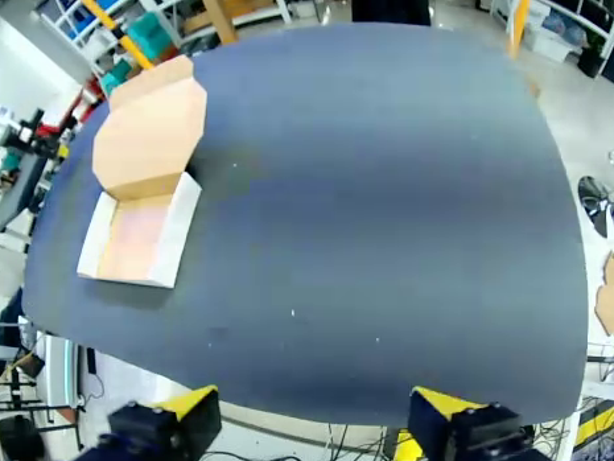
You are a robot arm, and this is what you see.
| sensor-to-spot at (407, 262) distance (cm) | 26.0 |
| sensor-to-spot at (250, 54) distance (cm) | 50.1 |
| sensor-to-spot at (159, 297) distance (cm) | 31.3 |
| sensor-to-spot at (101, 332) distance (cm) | 32.2 |
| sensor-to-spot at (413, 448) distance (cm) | 67.8 |
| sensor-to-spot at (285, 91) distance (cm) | 40.8 |
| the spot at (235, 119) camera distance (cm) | 40.8 |
